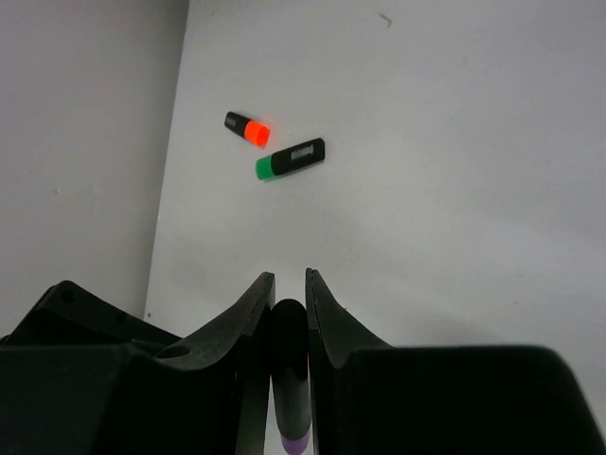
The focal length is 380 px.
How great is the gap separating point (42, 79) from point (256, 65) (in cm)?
41.1

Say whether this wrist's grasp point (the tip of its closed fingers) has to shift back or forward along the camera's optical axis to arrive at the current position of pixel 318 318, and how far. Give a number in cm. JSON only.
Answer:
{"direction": "back", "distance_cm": 5.5}

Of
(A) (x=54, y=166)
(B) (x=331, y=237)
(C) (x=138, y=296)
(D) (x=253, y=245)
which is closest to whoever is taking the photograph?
(B) (x=331, y=237)

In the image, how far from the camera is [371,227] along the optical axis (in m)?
0.330

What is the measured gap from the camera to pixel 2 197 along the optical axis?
62.6 cm

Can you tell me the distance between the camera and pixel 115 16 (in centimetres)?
68.4

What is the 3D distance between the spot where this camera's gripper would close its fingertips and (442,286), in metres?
0.167

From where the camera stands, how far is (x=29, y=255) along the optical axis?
0.665m

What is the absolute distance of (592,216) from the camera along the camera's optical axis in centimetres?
20.8

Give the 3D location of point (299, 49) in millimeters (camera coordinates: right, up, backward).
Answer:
(-6, 205, -423)

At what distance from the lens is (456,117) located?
0.897 ft

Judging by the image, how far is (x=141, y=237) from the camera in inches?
30.87

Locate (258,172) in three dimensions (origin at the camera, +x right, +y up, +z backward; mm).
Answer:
(-56, 68, -446)

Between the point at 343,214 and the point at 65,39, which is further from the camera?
the point at 65,39

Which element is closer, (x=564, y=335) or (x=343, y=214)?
(x=564, y=335)

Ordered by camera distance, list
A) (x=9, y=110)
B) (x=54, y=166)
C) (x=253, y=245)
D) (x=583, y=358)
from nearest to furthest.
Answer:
(x=583, y=358) → (x=253, y=245) → (x=9, y=110) → (x=54, y=166)

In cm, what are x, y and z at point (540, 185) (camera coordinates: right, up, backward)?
(14.5, 2.8, -22.9)

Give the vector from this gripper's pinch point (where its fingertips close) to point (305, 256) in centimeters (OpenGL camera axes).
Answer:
(0.6, -0.8, -24.6)

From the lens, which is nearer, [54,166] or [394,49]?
[394,49]

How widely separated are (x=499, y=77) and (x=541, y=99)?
34mm

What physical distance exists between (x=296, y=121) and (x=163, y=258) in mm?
428

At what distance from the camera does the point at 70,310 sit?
0.708 feet

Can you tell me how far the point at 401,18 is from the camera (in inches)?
12.47

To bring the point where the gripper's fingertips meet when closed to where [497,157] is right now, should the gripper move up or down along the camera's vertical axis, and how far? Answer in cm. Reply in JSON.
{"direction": "up", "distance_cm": 6.8}

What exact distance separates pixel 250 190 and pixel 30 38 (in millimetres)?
485

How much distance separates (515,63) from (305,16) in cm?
25.8

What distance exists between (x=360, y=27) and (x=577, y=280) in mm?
282
